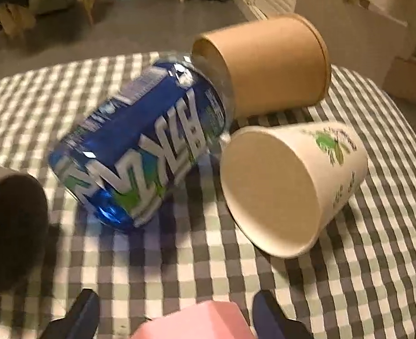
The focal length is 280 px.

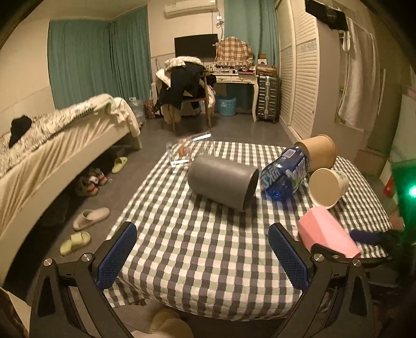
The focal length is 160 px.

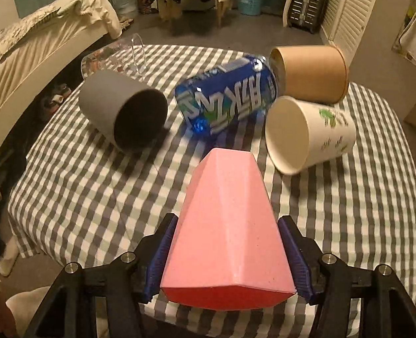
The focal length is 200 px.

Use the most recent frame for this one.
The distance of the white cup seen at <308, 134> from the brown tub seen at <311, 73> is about 109 millimeters.
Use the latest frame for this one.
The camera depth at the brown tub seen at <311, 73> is 197 millimeters.
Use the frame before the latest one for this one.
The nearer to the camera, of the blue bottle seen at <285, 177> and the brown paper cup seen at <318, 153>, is the blue bottle.
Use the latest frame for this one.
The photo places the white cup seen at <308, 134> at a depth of 143 millimeters.
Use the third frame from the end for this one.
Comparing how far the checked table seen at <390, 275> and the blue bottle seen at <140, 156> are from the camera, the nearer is the blue bottle.
